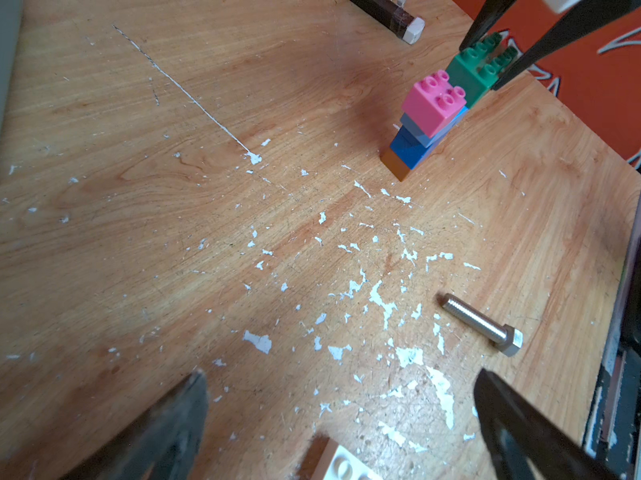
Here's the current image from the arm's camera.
If objects were handed over in order from the top of the image to the bottom, which of the pink brick @ <433, 104> or the bolt @ <505, 335> would be handed over first?
=> The pink brick
If this picture were projected onto a screen, which side would the pink brick @ <433, 104> be on for the audience in front: right or left?
=> Right
If the picture were flipped upside down, would the bolt @ <505, 335> be below the pink brick @ <433, 104>?
=> No
In photo terms, if a rope tied to the bolt @ <505, 335> is pulled rightwards, does the bolt @ <505, 335> move toward the centre or away from the centre?
=> Away from the centre
